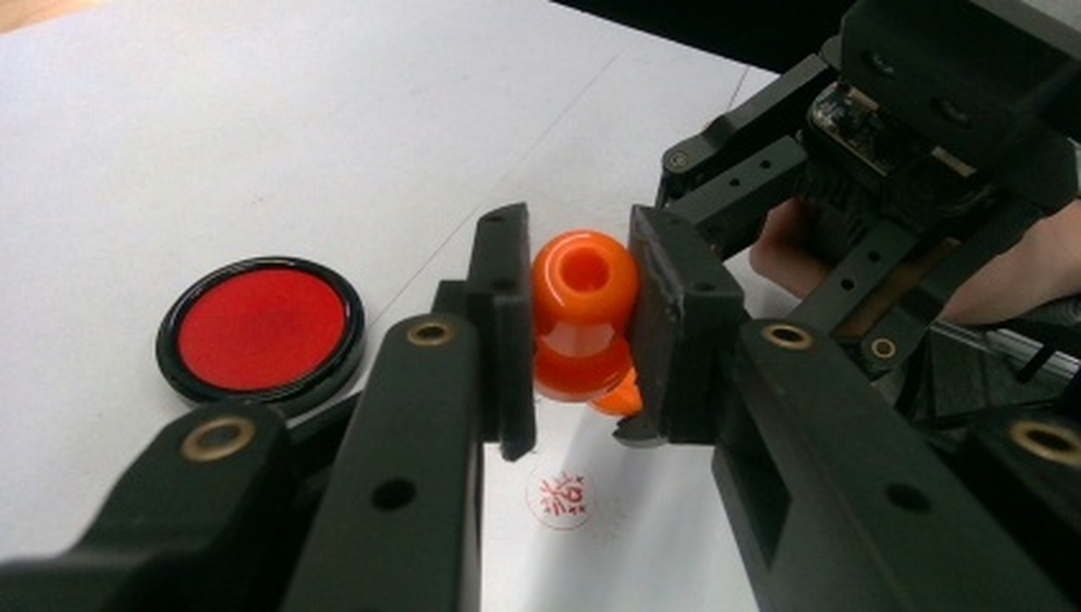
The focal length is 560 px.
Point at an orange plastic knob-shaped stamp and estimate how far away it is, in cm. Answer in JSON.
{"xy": [582, 263], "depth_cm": 9.9}
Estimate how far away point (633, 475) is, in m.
0.195
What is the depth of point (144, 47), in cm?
32.2
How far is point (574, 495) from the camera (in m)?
0.187
